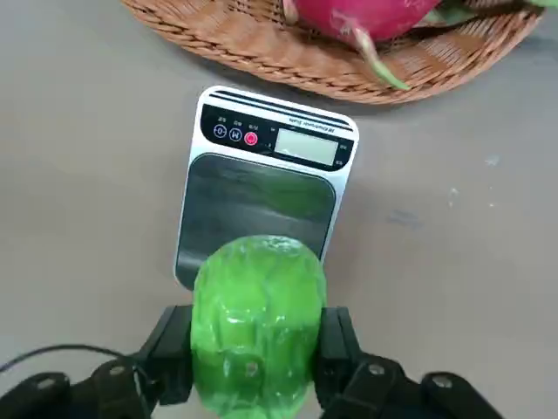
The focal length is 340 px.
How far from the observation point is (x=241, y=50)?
243 mm

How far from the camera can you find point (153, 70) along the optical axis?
0.314 meters

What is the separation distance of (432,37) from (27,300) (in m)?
0.502

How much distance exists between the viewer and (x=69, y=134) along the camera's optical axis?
33.5cm

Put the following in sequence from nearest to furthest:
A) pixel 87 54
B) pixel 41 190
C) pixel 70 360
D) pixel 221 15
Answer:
pixel 221 15, pixel 87 54, pixel 41 190, pixel 70 360

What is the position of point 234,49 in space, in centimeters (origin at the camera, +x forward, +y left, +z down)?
(24.3, 3.4, -11.9)

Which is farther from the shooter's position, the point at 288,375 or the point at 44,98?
the point at 44,98

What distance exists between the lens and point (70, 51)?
0.313 meters

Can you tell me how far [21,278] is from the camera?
38.4 cm

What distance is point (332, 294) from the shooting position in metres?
0.368

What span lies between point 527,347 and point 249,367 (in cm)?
40.5

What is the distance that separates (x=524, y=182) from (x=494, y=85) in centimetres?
9.8

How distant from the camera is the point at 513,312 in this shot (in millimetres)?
363

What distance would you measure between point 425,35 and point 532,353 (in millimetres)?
361

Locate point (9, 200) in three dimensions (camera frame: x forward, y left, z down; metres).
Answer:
(0.358, 0.292, -0.014)

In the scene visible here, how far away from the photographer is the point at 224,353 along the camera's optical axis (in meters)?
0.108

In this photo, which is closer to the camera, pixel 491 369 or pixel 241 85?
pixel 241 85
